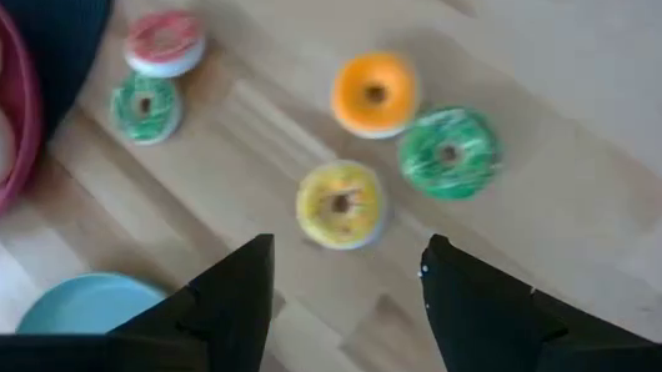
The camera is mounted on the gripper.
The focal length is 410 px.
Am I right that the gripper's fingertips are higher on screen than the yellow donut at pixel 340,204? No.
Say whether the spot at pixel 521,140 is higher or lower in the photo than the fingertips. Higher.
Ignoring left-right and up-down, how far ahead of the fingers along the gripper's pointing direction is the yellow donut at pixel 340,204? 107 mm.
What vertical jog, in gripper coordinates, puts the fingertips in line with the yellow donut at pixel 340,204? Down 28 mm.
